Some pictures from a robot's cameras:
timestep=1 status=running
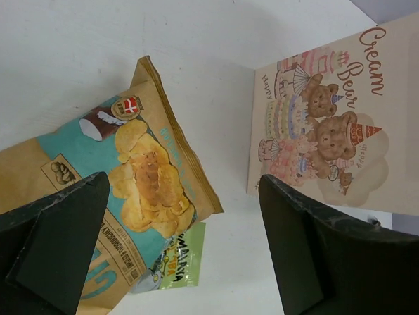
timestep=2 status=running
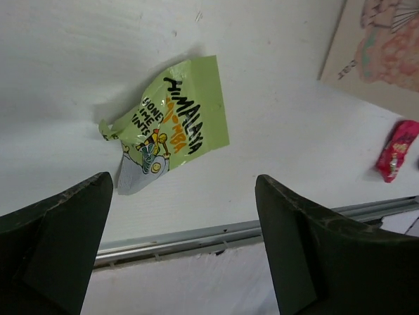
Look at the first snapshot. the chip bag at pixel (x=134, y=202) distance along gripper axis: 4.0 centimetres.
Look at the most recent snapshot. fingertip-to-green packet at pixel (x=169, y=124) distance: 6.7 centimetres.
